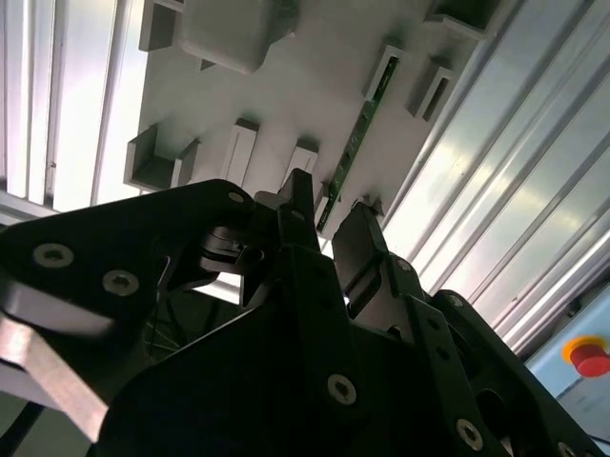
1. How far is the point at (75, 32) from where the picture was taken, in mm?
261
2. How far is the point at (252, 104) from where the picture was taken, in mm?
271
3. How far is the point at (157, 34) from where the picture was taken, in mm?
228
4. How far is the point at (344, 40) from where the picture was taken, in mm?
247
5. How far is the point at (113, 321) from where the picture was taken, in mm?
65
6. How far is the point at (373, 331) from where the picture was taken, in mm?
91
